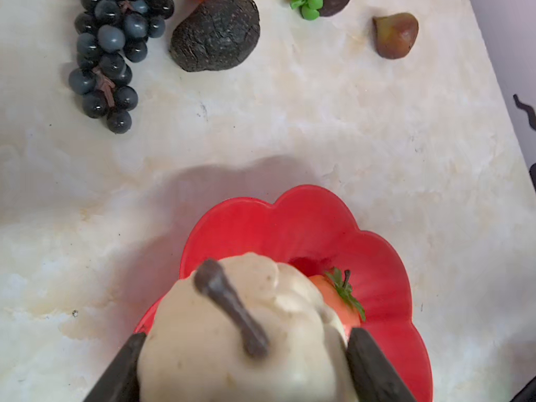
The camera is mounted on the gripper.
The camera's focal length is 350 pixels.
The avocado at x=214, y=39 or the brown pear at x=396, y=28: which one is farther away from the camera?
brown pear

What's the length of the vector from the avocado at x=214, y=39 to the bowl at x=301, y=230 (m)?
0.164

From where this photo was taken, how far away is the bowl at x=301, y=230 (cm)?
29.6

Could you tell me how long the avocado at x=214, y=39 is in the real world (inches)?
3.1

